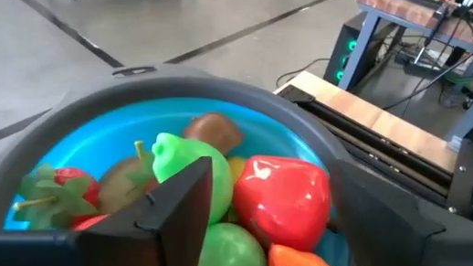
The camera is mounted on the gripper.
### Does the fruit lie closer than 70 millimeters to the tips of the claw? Reply YES or NO.
YES.

### what is distance of the blue bowl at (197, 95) to the camera
I need it in mm. Answer in a sentence.
By my estimate, the blue bowl is 228 millimeters from the camera.

### Tell me the sideways distance I'd have to cover to line up with the blue bowl. I need it in mm. Answer in a sentence.
I need to move sideways to line up with the blue bowl, and the move is 47 millimeters left.

